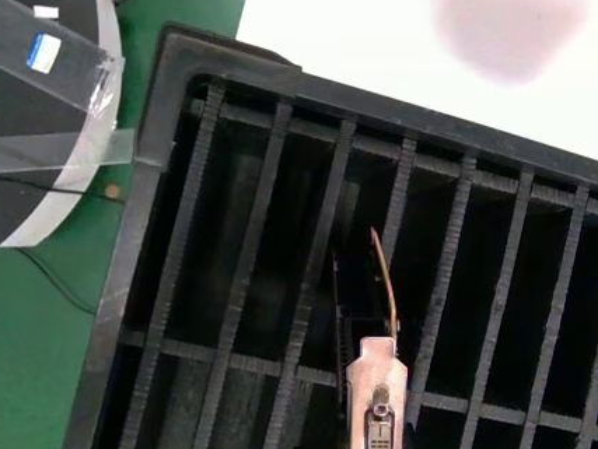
Operator: the depth at the spot at 362,23?
Robot: 45.8 cm
Operator: the depth at the spot at 328,143?
Robot: 33.2 cm
Operator: the depth at the spot at 350,16?
Robot: 45.7 cm
Operator: the depth at the spot at 105,125?
Robot: 91.3 cm
Operator: the depth at the spot at 116,176?
Robot: 109.5 cm
Operator: the depth at the spot at 37,329?
Robot: 110.6 cm
Operator: the depth at the spot at 551,402?
Robot: 35.6 cm
